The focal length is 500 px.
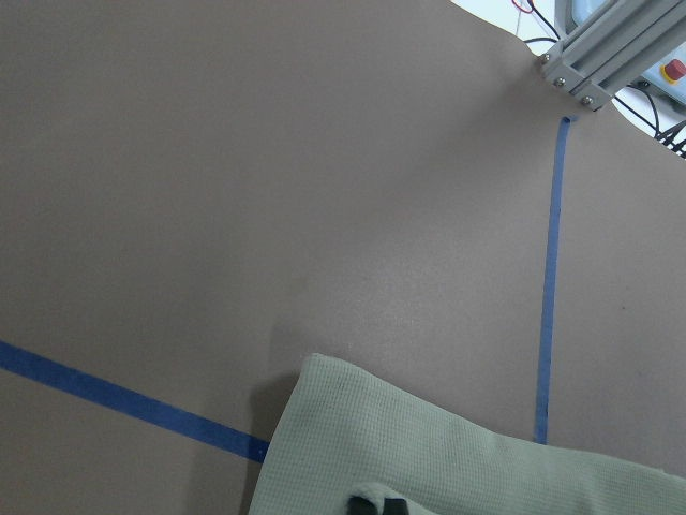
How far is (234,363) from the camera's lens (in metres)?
0.248

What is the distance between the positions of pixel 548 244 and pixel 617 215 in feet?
0.328

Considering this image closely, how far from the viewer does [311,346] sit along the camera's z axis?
267 mm

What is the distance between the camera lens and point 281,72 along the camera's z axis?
13.08 inches

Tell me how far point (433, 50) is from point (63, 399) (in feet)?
1.177

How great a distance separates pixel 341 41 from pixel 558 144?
0.682 ft

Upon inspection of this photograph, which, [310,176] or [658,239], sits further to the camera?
[658,239]

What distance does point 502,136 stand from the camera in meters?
0.403

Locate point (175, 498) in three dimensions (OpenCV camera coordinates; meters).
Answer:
(-0.073, 0.103, 0.216)

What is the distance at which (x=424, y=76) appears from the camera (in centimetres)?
39.2

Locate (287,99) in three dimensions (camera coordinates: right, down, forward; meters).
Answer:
(-0.036, -0.105, 0.326)

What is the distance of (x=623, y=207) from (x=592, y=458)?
228mm

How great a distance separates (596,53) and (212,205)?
0.349 meters

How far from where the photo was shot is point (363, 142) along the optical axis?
0.340m

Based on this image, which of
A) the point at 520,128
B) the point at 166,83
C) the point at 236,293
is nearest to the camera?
the point at 236,293

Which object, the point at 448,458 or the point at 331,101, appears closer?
the point at 448,458

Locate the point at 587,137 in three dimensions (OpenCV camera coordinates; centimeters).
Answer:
(22.2, -11.1, 45.3)

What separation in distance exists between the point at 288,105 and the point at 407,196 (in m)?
0.099

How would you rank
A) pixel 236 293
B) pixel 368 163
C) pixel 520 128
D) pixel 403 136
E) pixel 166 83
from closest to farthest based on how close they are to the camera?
pixel 236 293, pixel 166 83, pixel 368 163, pixel 403 136, pixel 520 128

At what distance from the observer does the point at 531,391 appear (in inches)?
12.46

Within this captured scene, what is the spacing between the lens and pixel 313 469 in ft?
0.774

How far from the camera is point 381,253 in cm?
30.9

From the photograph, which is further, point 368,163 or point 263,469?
point 368,163
